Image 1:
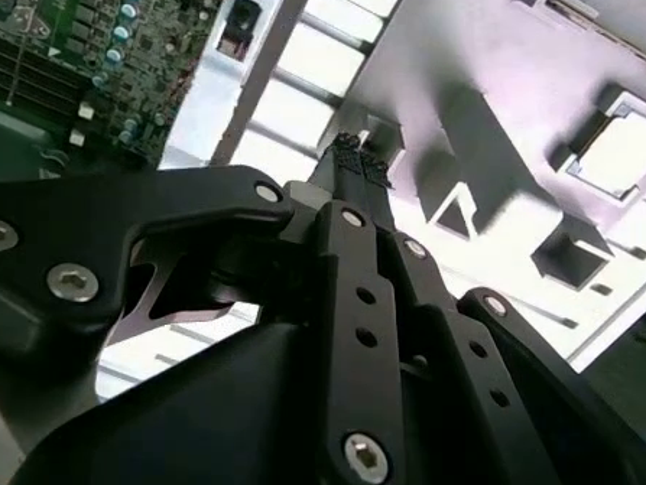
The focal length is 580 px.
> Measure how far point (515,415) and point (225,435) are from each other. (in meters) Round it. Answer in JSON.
{"estimate_m": 0.04}
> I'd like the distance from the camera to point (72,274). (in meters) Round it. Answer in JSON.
{"estimate_m": 0.07}
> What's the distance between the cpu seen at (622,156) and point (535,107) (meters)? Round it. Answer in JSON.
{"estimate_m": 0.06}
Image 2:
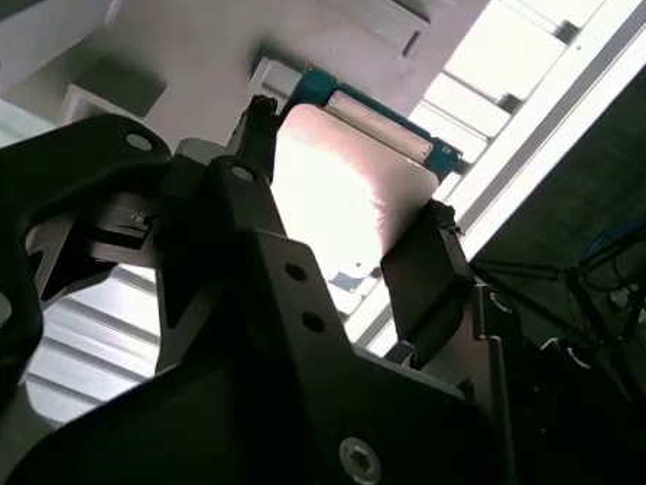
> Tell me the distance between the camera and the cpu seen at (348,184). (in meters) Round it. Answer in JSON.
{"estimate_m": 0.14}
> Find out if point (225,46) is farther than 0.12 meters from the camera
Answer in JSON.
{"estimate": true}
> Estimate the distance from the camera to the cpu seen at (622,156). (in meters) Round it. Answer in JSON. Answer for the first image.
{"estimate_m": 0.37}
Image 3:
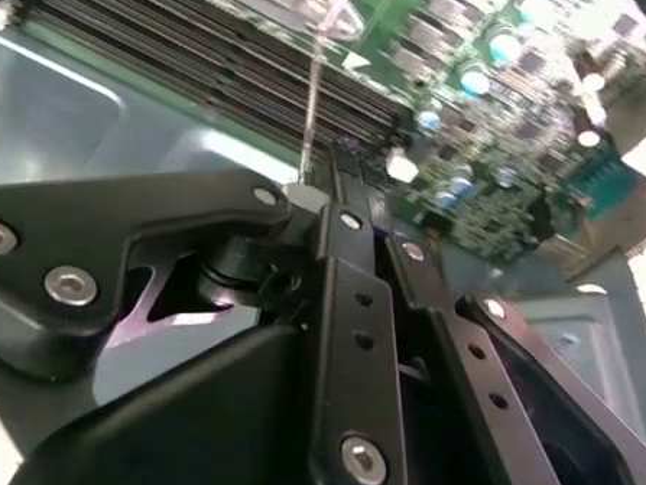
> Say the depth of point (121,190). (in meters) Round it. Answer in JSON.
{"estimate_m": 0.09}
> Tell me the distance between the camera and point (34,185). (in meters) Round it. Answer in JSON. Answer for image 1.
{"estimate_m": 0.08}
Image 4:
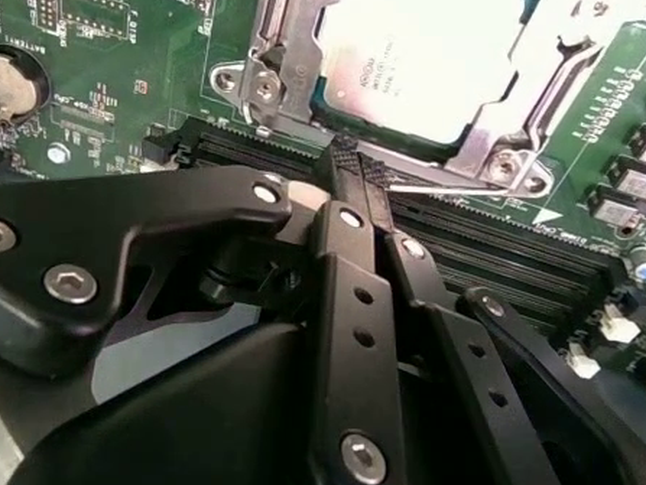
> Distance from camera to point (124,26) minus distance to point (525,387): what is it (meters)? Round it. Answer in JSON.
{"estimate_m": 0.05}
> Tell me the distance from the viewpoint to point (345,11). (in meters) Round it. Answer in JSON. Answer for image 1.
{"estimate_m": 0.34}
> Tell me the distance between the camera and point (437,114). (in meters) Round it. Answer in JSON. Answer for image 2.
{"estimate_m": 0.28}
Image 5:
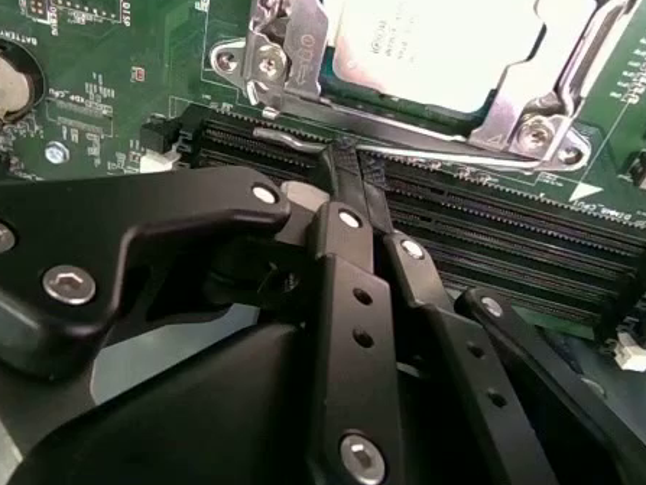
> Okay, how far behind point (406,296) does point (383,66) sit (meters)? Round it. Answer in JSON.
{"estimate_m": 0.03}
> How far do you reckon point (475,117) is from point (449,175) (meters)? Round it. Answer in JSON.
{"estimate_m": 0.02}
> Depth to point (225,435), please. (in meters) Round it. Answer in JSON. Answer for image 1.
{"estimate_m": 0.07}
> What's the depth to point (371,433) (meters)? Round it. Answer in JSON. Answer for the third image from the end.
{"estimate_m": 0.07}
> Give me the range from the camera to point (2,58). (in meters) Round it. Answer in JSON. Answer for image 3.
{"estimate_m": 0.19}
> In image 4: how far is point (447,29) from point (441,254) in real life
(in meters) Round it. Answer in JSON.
{"estimate_m": 0.08}
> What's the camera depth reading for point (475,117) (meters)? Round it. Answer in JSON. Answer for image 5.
{"estimate_m": 0.15}
